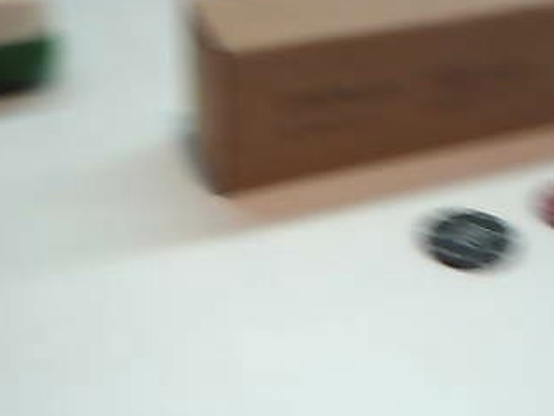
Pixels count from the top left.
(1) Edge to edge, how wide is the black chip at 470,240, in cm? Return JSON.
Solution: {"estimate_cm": 3.4}
